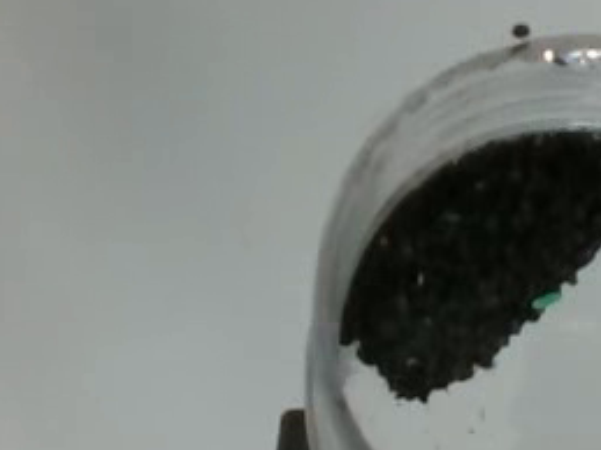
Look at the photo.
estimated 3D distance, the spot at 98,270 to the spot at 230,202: 0.117 m.
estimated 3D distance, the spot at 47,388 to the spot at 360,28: 0.378 m.
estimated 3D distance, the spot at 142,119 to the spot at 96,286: 0.137 m.
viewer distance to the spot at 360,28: 1.083 m.
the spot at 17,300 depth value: 1.107 m.
